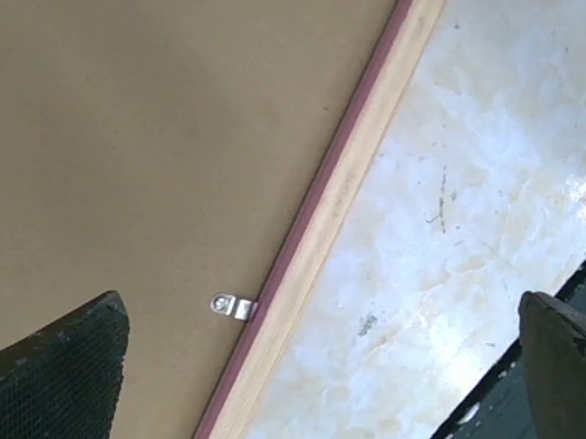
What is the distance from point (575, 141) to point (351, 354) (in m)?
0.17

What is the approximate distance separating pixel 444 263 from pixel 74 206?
0.571ft

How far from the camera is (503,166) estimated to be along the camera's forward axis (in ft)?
1.08

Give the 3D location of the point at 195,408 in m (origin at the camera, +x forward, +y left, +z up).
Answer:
(0.275, 0.040, -0.078)

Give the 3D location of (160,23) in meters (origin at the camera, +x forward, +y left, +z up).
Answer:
(0.242, 0.047, 0.070)

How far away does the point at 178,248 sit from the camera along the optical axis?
0.26m

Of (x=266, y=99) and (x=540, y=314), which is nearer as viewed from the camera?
(x=540, y=314)

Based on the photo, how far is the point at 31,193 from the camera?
23.3 cm

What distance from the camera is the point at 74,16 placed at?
0.23 meters

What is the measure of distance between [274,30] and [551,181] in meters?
0.17

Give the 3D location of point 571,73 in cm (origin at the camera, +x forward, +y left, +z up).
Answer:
(33.9, -14.4, 7.6)

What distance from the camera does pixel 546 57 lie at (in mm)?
329

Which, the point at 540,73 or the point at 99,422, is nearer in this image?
the point at 99,422

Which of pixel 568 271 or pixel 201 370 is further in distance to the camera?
pixel 568 271

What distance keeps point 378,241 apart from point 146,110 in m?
0.12

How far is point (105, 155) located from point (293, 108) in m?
0.07

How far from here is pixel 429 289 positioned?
321 mm

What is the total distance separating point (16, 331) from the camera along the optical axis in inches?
9.38

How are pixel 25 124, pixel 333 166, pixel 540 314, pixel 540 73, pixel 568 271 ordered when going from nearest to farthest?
pixel 540 314 → pixel 25 124 → pixel 333 166 → pixel 540 73 → pixel 568 271

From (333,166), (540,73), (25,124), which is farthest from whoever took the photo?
(540,73)

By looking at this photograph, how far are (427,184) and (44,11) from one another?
0.580 ft

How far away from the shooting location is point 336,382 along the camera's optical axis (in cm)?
30.6

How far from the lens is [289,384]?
0.29 metres
